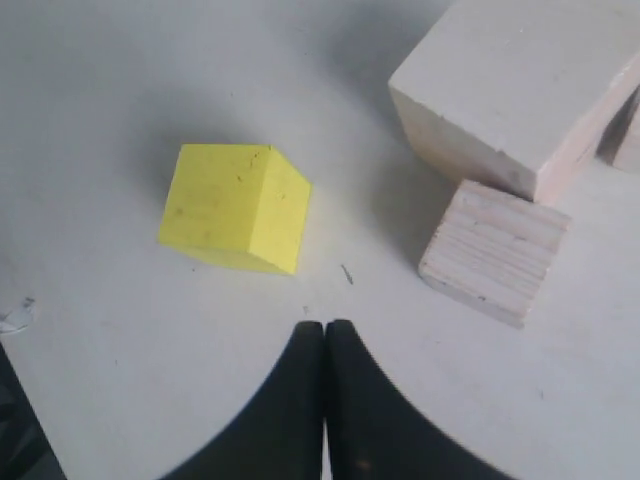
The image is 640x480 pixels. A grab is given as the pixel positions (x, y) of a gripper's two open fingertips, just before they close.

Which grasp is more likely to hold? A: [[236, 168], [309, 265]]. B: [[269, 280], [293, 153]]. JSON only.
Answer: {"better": "B", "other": "finger_hits_object"}

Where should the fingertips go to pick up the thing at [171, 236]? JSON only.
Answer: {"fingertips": [[231, 280], [295, 152]]}

